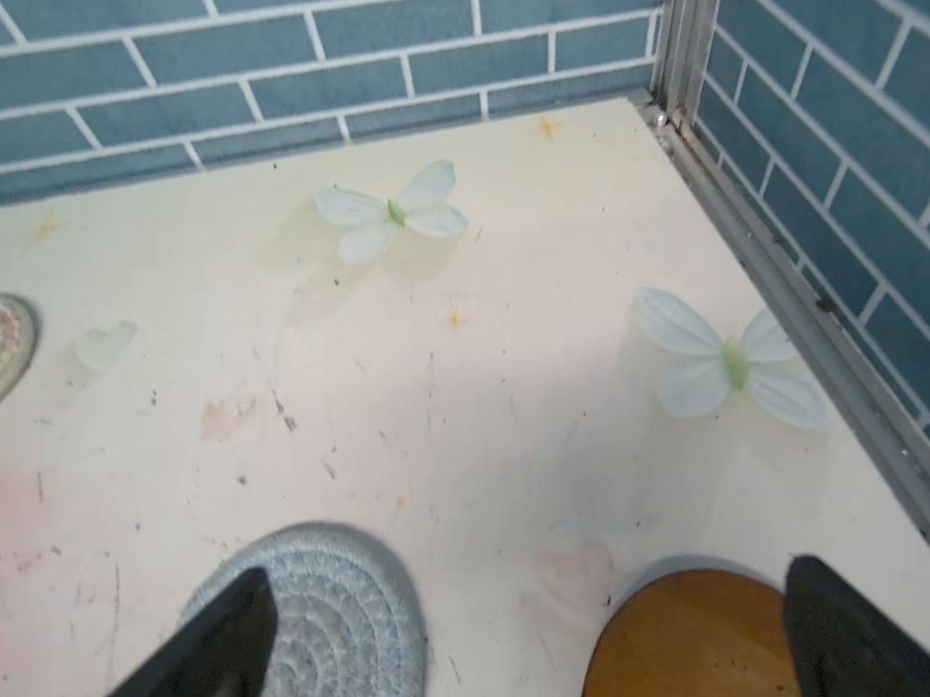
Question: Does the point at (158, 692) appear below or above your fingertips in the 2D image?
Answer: below

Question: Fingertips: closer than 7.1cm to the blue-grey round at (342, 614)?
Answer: no

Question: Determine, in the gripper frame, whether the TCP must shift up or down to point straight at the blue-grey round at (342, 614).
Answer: down

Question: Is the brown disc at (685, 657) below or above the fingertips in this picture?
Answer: below

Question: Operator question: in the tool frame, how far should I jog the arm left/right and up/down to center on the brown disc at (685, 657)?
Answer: right: 6.4cm, down: 12.6cm

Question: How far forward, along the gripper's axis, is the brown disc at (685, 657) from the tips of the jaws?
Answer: approx. 6.1cm

